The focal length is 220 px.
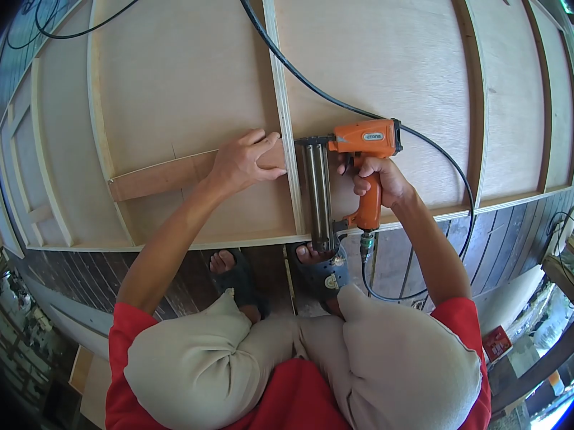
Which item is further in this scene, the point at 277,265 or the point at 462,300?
the point at 277,265

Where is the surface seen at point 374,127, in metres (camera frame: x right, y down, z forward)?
(0.136, -0.136, 0.305)

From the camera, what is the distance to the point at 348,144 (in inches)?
12.85

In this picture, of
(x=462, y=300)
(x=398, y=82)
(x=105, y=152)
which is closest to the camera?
(x=462, y=300)

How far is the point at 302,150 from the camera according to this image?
0.354 metres

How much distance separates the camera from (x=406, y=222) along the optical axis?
340 mm

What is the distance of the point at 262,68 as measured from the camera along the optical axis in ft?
1.058

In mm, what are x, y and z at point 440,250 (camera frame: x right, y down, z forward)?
(242, 60, 285)

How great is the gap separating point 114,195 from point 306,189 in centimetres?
44.6

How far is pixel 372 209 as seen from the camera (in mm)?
368

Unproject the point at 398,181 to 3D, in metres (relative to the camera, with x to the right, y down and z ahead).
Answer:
(0.182, -0.053, 0.324)

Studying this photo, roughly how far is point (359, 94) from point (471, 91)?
27.6 cm

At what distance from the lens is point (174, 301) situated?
0.618 m

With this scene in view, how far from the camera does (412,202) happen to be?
324 mm

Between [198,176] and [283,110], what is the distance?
0.197 m

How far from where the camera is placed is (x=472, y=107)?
30.7cm

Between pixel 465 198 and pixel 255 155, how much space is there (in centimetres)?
50.1

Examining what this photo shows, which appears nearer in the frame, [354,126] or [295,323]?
[354,126]

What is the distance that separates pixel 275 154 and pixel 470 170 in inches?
17.68

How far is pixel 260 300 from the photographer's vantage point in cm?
53.4

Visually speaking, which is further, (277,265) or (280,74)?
(277,265)

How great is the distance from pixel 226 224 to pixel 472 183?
58.3 centimetres

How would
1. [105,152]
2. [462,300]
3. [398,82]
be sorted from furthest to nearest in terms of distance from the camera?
[105,152]
[398,82]
[462,300]
